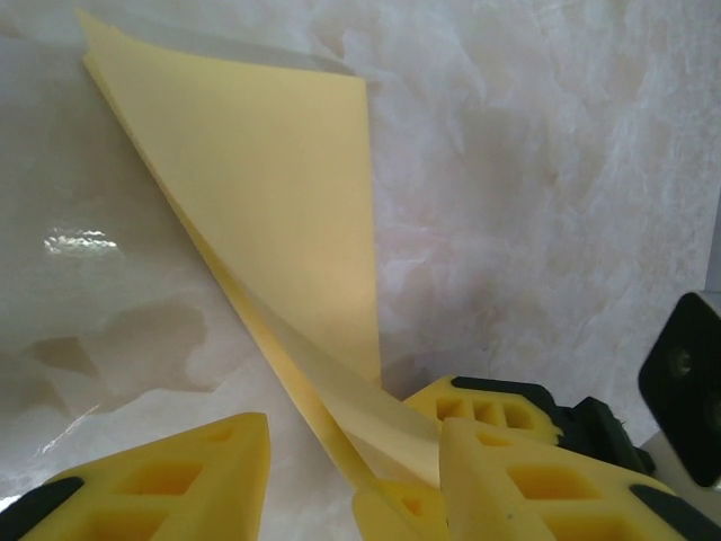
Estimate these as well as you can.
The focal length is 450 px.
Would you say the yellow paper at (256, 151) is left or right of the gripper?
left
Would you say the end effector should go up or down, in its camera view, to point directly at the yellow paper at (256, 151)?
up
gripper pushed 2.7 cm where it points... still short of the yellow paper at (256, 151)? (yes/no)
yes
